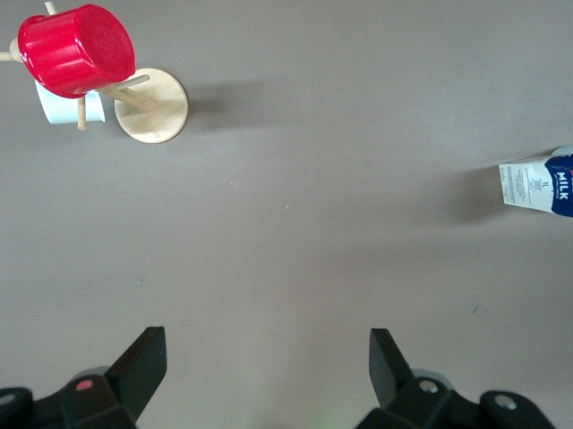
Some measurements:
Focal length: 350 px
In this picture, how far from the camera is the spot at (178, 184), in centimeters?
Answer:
61.6 centimeters
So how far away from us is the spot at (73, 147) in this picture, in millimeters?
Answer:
610 millimeters
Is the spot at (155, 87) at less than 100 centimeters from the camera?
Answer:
yes
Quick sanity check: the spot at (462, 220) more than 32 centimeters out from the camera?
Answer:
yes
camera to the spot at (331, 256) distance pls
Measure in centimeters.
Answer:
63.0 centimeters
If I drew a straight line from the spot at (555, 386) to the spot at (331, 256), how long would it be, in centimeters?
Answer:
50.0 centimeters
